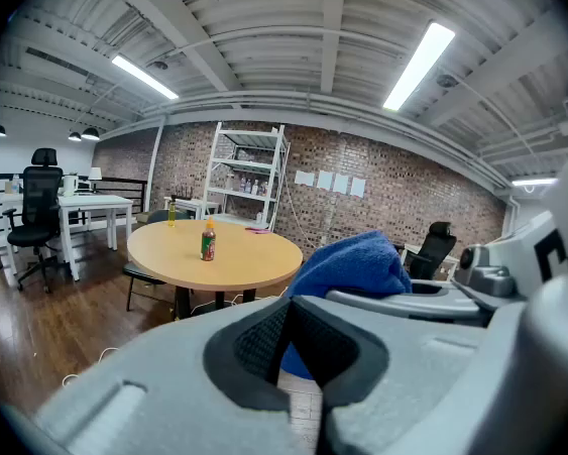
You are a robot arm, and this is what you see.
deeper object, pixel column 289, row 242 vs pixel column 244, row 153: pixel column 244, row 153
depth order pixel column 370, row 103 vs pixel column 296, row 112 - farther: pixel column 296, row 112
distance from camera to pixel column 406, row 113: 1.72 metres
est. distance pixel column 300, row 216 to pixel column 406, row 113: 2.58 metres
